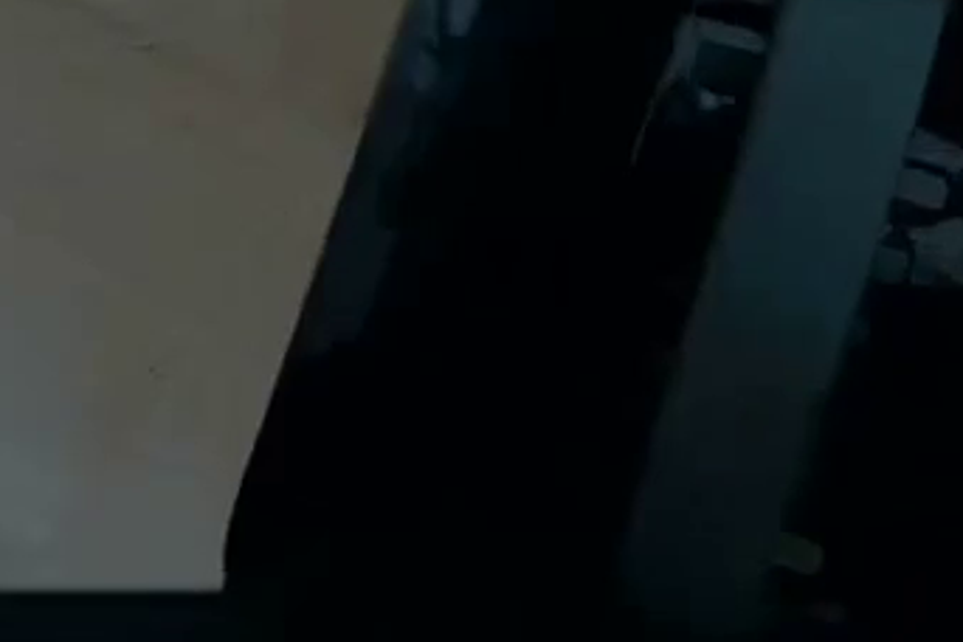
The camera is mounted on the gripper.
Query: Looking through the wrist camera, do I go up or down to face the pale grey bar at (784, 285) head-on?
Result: Up.
